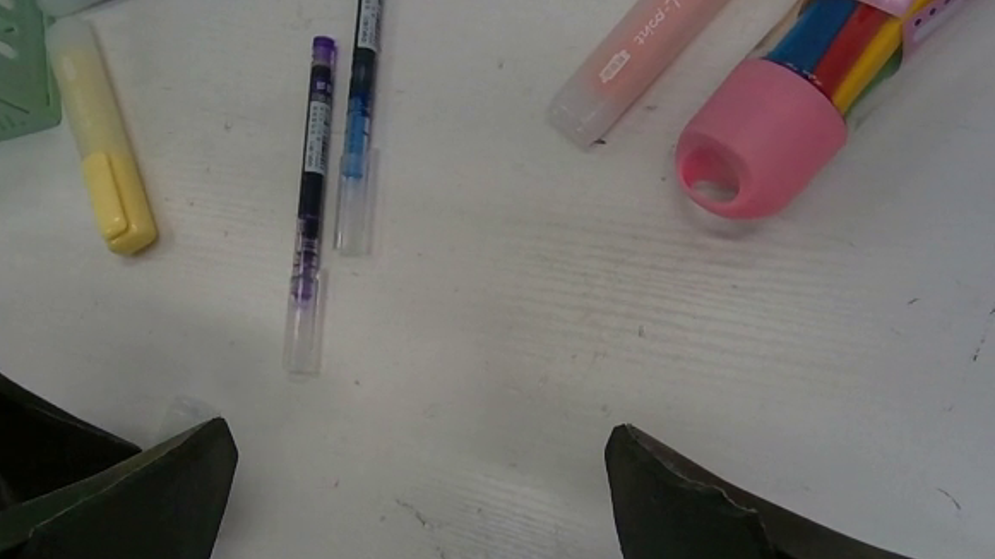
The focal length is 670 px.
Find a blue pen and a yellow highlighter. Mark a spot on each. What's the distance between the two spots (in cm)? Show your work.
Blue pen: pixel (357, 165), depth ~ 27.6 cm
Yellow highlighter: pixel (125, 220), depth ~ 29.8 cm
Offset in the image plane ~ 10.8 cm
Depth offset = 29.8 - 27.6 = 2.2 cm
Straight-line distance = sqrt(offset in the image plane**2 + depth offset**2) = sqrt(10.8**2 + 2.2**2) = 11.0 cm
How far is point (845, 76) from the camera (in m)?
0.195
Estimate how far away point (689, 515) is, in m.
0.101
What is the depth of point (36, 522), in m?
0.087
